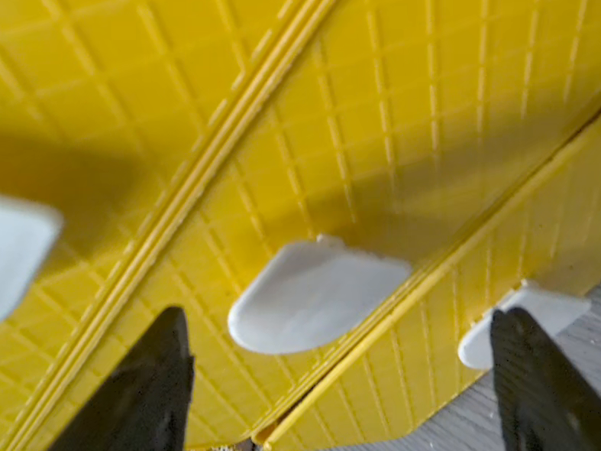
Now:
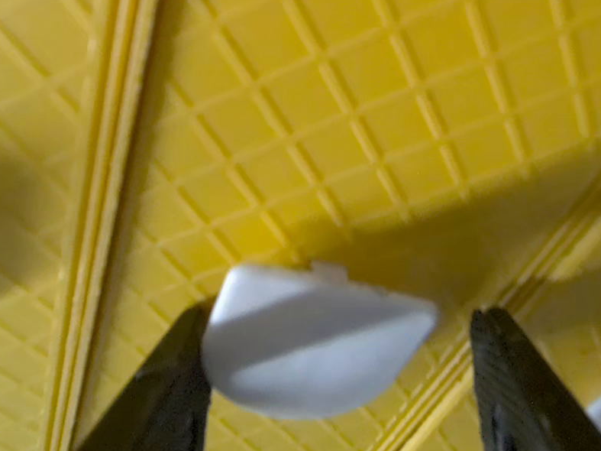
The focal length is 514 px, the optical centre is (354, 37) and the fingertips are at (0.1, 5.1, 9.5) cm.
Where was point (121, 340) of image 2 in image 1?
[141, 305]
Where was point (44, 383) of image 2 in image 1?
[63, 345]
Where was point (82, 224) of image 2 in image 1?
[165, 208]
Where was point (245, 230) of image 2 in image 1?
[281, 214]
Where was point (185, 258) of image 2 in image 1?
[226, 236]
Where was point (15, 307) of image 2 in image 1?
[71, 278]
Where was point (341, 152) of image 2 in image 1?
[371, 158]
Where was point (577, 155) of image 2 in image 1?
[511, 161]
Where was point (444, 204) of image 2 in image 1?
[421, 194]
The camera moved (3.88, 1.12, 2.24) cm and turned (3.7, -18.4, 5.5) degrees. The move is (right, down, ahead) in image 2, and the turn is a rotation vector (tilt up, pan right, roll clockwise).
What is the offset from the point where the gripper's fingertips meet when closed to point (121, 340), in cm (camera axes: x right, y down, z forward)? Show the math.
Same point in image 1: (141, 305)
Lens distortion: small
Without the rotation = (141, 305) rotated by (-3.7, 18.4, -5.5) degrees = (339, 340)
Disparity in x = 339 - 121 = 218 px
Pixels from centre = 339 - 354 = -15 px
Depth = (focal length * move right - pixels from centre * move ahead) / disparity = (514 * 3.88 - (-15) * 2.24) / 218 = (1994.32 - (-33.6)) / 218 = 2027.92 / 218 = 9.3 cm
Right of the camera ~ -4.2 cm
Down from the camera ~ 5.1 cm
From the fingertips = (right, down, depth) - fingertips = (-4.2, 5.1, 9.3) - (0.1, 5.1, 9.5) = (-4.3, 0.0, -0.2) cm
Would the fingertips close on that exact spot? maybe
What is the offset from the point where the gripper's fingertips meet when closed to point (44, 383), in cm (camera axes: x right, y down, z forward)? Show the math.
Same point in image 1: (63, 345)
Lens distortion: small
Without the rotation = (63, 345) rotated by (-3.7, 18.4, -5.5) degrees = (275, 372)
Disparity in x = 275 - 44 = 231 px
Pixels from centre = 275 - 354 = -79 px
Depth = (focal length * move right - pixels from centre * move ahead) / disparity = (514 * 3.88 - (-79) * 2.24) / 231 = (1994.32 - (-176.96)) / 231 = 2171.28 / 231 = 9.4 cm
Right of the camera ~ -5.6 cm
Down from the camera ~ 5.9 cm
From the fingertips = (right, down, depth) - fingertips = (-5.6, 5.9, 9.4) - (0.1, 5.1, 9.5) = (-5.7, 0.8, -0.1) cm
Would the fingertips close on that exact spot? no
